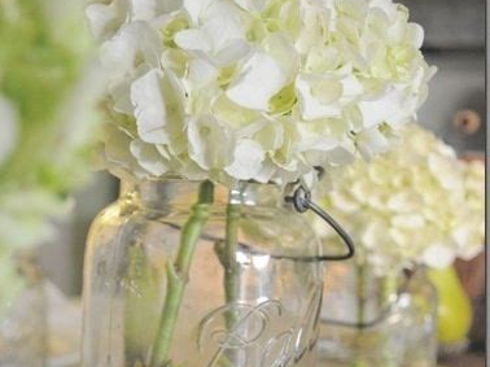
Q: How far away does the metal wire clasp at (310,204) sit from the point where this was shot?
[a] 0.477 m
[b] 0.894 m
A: b
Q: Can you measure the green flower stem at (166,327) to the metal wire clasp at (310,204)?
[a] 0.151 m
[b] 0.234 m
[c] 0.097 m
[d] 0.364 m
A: c
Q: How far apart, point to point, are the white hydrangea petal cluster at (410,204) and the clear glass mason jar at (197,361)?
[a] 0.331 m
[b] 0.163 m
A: a
